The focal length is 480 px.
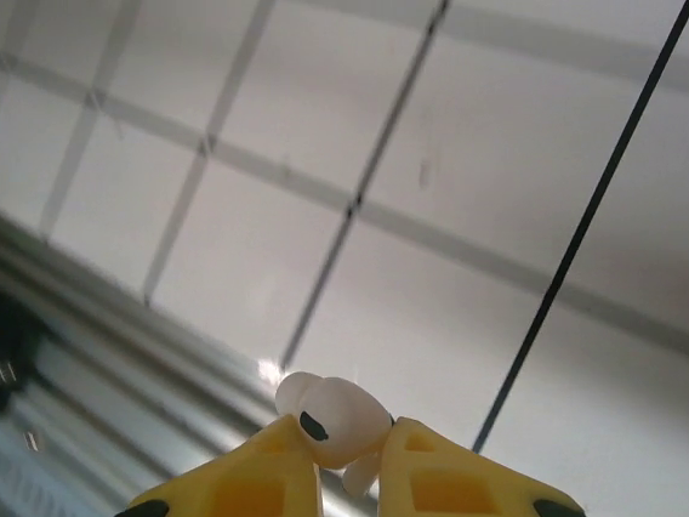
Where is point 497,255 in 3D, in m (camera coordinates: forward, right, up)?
(0.213, 0.068, 0.001)

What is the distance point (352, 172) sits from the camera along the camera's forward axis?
24.2 centimetres

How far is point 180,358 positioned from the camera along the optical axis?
265 millimetres

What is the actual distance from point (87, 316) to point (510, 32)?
283 mm

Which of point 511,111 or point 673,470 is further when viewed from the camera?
point 511,111

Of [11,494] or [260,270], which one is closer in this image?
[260,270]

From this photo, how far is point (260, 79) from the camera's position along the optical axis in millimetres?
267

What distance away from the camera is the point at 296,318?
244 millimetres

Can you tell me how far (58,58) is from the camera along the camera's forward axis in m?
0.326

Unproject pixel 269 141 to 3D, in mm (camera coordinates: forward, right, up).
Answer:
(260, -40, 63)

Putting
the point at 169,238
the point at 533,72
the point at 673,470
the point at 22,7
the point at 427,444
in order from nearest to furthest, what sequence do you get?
1. the point at 427,444
2. the point at 673,470
3. the point at 533,72
4. the point at 169,238
5. the point at 22,7

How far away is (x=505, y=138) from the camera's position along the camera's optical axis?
0.218 metres

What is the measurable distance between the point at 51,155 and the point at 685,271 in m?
0.364

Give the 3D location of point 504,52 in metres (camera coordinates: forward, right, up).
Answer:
(0.222, 0.073, 0.094)

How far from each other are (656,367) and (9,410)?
1.211 ft

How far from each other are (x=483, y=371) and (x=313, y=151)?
0.137 meters

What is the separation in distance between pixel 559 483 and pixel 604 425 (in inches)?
1.20

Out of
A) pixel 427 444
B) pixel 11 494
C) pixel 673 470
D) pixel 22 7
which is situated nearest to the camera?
pixel 427 444

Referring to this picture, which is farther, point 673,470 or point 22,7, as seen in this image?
point 22,7

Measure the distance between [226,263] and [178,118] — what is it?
0.095 m

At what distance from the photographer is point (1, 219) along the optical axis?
1.080ft

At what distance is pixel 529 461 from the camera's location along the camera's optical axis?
199 mm

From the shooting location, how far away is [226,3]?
0.921 ft
